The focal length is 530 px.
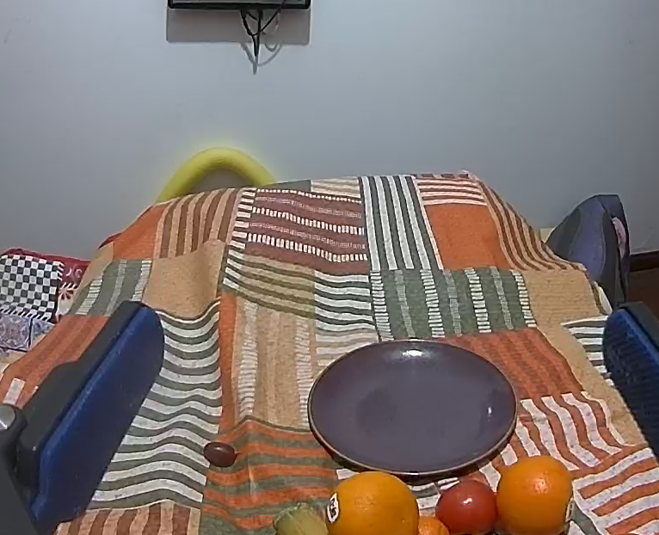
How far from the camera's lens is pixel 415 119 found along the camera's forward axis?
61.36 inches

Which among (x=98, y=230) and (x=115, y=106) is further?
(x=98, y=230)

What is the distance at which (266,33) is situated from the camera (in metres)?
1.39

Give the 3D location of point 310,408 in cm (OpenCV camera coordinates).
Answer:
(-2.0, 13.5, 49.1)

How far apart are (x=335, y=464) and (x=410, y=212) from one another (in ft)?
1.70

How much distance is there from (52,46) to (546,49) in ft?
5.11

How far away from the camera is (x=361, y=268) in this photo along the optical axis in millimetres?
748

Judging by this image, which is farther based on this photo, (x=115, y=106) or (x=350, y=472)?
(x=115, y=106)

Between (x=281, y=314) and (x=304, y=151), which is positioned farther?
(x=304, y=151)

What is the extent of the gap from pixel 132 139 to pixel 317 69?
1.932 ft

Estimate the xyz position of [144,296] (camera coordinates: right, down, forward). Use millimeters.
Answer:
(-233, 44, 646)

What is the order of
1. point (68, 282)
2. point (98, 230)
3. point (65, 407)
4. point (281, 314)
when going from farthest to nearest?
point (98, 230) > point (68, 282) > point (281, 314) > point (65, 407)

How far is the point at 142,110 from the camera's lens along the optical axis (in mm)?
1431

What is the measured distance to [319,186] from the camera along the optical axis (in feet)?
2.94

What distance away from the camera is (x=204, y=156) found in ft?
4.88

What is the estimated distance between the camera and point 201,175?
1.50m

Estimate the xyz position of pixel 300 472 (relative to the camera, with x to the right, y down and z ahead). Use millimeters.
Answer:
(-27, 173, 421)

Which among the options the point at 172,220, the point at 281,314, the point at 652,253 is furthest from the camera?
the point at 652,253

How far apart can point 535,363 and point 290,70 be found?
1169 mm

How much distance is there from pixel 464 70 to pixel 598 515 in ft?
4.70

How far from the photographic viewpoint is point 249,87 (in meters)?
1.45

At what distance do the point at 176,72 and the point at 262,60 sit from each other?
0.835 feet

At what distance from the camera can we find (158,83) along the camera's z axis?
140.5 cm
